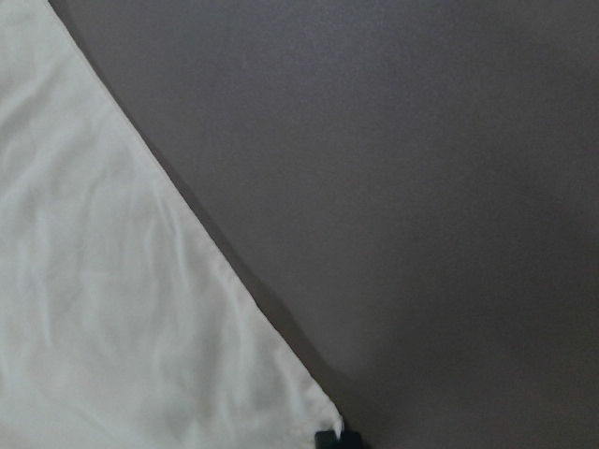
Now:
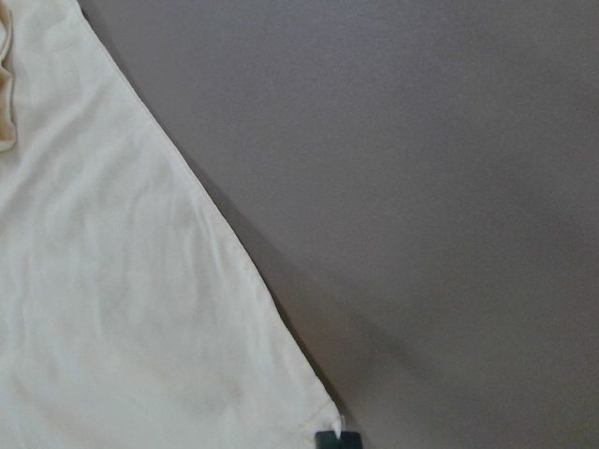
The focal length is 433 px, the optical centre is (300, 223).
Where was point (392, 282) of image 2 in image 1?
[378, 280]
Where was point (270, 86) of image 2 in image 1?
[243, 62]
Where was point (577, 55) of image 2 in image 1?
[583, 25]
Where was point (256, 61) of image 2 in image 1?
[228, 35]
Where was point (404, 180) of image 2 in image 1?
[392, 165]
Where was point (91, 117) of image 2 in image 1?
[45, 98]
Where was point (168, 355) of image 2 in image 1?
[125, 365]
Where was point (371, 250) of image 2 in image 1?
[354, 244]
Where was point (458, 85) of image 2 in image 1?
[451, 59]
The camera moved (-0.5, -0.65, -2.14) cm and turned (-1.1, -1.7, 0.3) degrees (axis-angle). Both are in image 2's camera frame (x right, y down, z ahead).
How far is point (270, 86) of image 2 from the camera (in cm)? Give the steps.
In image 1: (243, 62)
Lens distortion: small
Corrected for the turn = (243, 62) rotated by (1.1, 1.7, -0.3) degrees = (255, 53)
Shift in y = 53 - 86 = -33 px
Pixels from centre = 53 - 223 = -170 px
Depth = (focal length * move down - pixels from centre * move ahead) / shift = (433 * (-0.65) - (-170) * (-2.14)) / (-33) = (-281.45 - 363.8) / (-33) = -645.25 / (-33) = 19.6 cm
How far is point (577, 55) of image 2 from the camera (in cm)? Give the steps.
In image 1: (583, 25)
Lens distortion: small
Corrected for the turn = (583, 25) rotated by (1.1, 1.7, -0.3) degrees = (603, 9)
Shift in y = 9 - 55 = -46 px
Pixels from centre = 9 - 223 = -214 px
Depth = (focal length * move down - pixels from centre * move ahead) / shift = (433 * (-0.65) - (-214) * (-2.14)) / (-46) = (-281.45 - 457.96) / (-46) = -739.41 / (-46) = 16.1 cm
